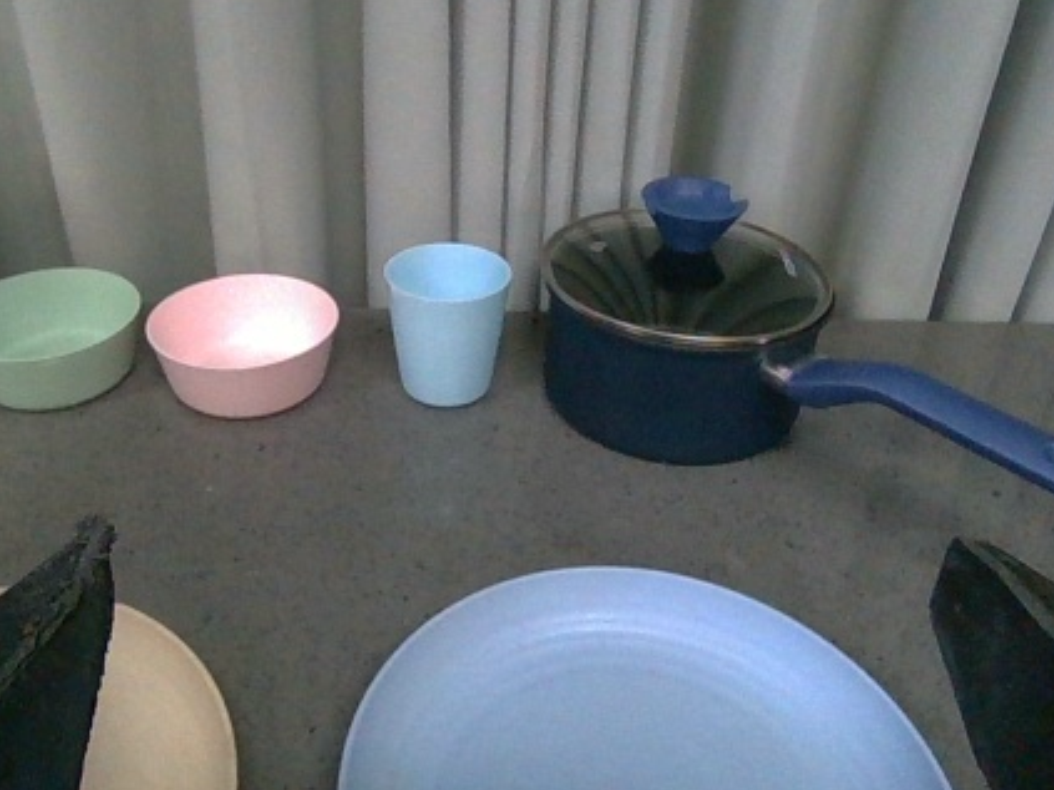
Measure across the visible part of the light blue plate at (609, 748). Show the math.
Actual size ~ 22.3 cm
Opposite edges: (345, 748), (928, 748)
Apparent size = 928 - 345 = 583 px
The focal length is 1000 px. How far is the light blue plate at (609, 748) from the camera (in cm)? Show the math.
Depth = focal length * actual size / apparent size = 1000 * 22.3 / 583 = 38.3 cm
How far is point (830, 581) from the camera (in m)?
0.49
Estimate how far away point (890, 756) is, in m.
0.38
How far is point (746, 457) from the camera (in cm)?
57.5
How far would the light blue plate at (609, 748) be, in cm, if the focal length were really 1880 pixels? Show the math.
Depth = focal length * actual size / apparent size = 1880 * 22.3 / 583 = 71.9 cm
